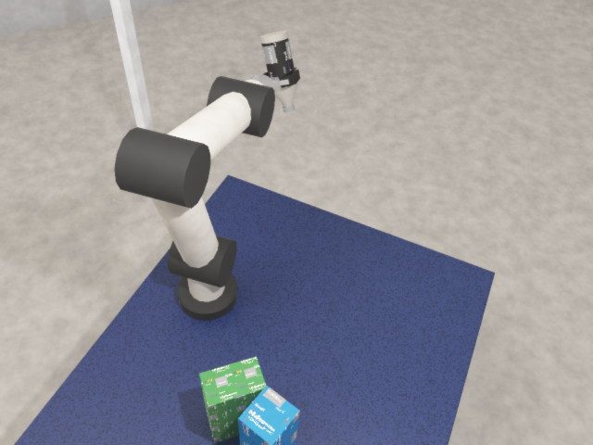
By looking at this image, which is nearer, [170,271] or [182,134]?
[182,134]

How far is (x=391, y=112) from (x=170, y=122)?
104.5 centimetres

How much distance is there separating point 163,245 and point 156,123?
721 mm

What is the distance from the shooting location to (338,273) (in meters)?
1.30

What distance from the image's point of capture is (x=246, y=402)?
949mm

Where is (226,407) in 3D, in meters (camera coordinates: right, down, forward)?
(-0.117, 0.310, 0.934)

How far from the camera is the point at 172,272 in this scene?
44.20 inches

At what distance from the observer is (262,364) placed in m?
1.14

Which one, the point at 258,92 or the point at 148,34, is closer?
the point at 258,92

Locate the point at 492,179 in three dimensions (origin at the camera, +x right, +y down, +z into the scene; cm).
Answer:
(84.8, -18.7, 241.2)

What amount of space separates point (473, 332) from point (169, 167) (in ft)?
2.55

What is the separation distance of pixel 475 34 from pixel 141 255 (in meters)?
2.30

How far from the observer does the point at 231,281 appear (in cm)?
123.1

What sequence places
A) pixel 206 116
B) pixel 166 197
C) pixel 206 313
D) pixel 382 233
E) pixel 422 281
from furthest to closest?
1. pixel 382 233
2. pixel 422 281
3. pixel 206 313
4. pixel 206 116
5. pixel 166 197

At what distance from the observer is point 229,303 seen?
119.7 cm

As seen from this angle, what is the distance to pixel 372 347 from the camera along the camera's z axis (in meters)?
1.18

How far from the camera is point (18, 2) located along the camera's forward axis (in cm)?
288.9

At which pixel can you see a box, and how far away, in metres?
(230, 395), 0.921 metres
